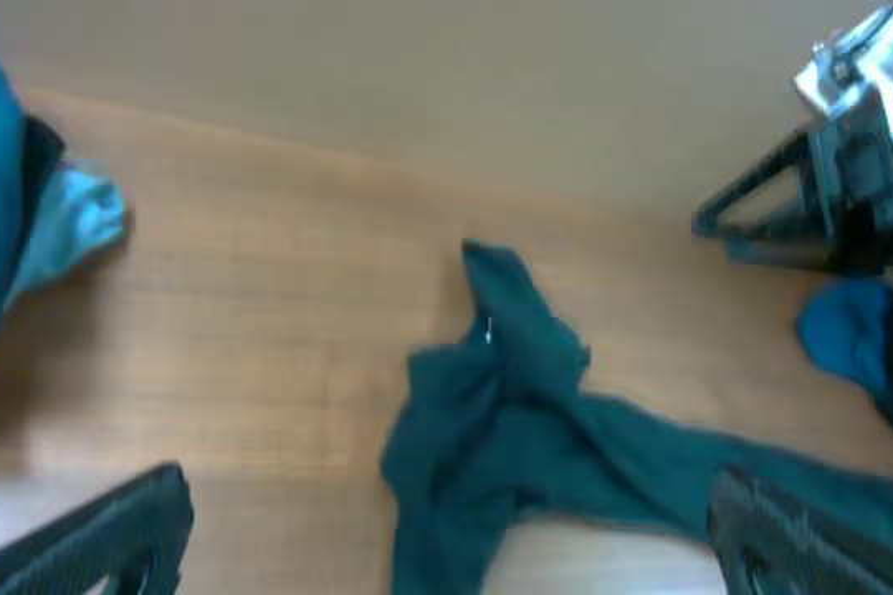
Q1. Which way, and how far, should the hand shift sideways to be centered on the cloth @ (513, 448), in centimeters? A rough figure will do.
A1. right 4

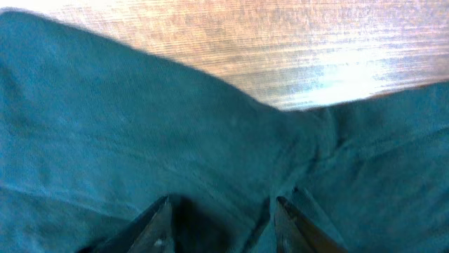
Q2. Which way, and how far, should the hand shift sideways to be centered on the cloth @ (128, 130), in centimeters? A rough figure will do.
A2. left 4

